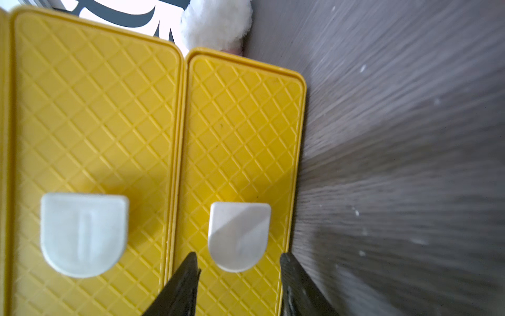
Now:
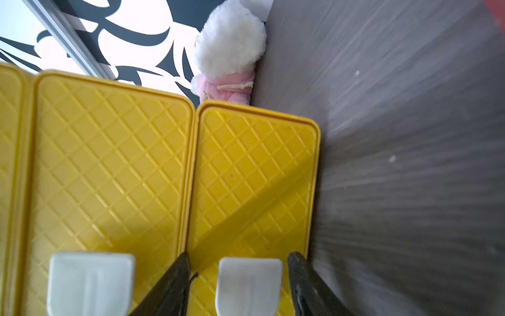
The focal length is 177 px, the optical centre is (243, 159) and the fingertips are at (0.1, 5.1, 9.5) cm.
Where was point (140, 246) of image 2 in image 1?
[132, 192]
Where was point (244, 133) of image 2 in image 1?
[233, 83]
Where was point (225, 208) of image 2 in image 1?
[215, 157]
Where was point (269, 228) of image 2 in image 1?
[258, 178]
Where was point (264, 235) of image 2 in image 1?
[253, 184]
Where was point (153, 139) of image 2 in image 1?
[141, 85]
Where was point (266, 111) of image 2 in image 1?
[254, 62]
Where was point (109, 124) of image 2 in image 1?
[95, 68]
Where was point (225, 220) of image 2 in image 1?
[216, 169]
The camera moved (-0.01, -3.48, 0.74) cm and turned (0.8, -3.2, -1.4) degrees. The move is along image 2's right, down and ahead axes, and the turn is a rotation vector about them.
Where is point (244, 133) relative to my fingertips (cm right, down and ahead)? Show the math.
In image 1: (233, 83)
Lens distortion: small, but non-square pixels can throw off triangulation
Estimated depth ≈ 10.1 cm
Right of the camera = (x - centre x) × depth / focal length = (244 - 243) × 10.1 / 177 = 0.1 cm
Down from the camera = (y - centre y) × depth / focal length = (133 - 159) × 10.1 / 177 = -1.5 cm
From the fingertips = (right, down, depth) - fingertips = (0.1, -1.5, 10.1) - (0.1, 5.1, 9.5) = (0.0, -6.6, 0.6) cm
If I closed now, would that point be between the fingertips? no
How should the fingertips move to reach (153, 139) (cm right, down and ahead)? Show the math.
In image 1: (141, 85)
Lens distortion: small, but non-square pixels can throw off triangulation
Estimated depth ≈ 9.4 cm
Right of the camera = (x - centre x) × depth / focal length = (153 - 243) × 9.4 / 177 = -4.8 cm
Down from the camera = (y - centre y) × depth / focal length = (139 - 159) × 9.4 / 177 = -1.1 cm
From the fingertips = (right, down, depth) - fingertips = (-4.8, -1.1, 9.4) - (0.1, 5.1, 9.5) = (-4.9, -6.2, -0.1) cm
If I closed now, would that point be between the fingertips? no
